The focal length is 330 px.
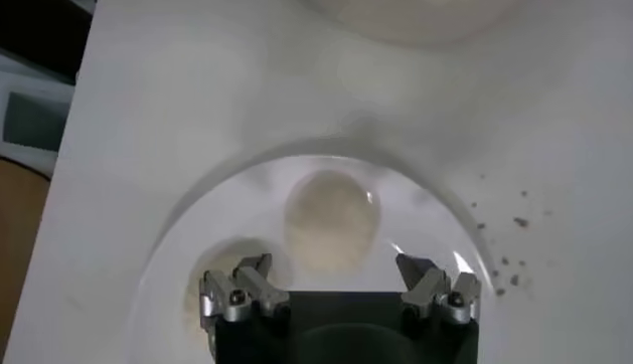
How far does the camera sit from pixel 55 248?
295mm

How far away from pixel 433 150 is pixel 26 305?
15.62 inches

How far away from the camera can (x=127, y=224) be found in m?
0.302

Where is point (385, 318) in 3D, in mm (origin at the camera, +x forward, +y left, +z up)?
(147, -31, -61)

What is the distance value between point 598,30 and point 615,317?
299mm

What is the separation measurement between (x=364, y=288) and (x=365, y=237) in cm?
4.6

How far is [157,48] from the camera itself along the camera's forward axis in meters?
0.321

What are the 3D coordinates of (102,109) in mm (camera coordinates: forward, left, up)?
(311, 203, 69)

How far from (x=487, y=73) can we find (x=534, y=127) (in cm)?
7.3

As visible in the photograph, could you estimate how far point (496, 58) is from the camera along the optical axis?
13.41 inches

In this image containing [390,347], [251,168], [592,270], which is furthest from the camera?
[592,270]

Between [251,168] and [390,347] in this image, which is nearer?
[390,347]

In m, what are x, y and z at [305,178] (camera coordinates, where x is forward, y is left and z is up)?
(0.298, 0.010, 0.003)

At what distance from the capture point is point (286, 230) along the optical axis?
30.1 cm

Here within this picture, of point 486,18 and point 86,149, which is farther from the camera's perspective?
point 486,18

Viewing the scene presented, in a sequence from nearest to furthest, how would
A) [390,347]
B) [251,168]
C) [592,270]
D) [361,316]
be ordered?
[390,347] < [361,316] < [251,168] < [592,270]

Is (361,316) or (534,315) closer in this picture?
(361,316)

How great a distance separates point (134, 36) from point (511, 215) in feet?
1.352

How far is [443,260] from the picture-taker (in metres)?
0.304

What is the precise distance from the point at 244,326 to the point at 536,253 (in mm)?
308

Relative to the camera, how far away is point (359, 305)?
0.516 ft

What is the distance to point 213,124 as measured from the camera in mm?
317

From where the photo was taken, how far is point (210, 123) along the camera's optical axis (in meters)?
0.316
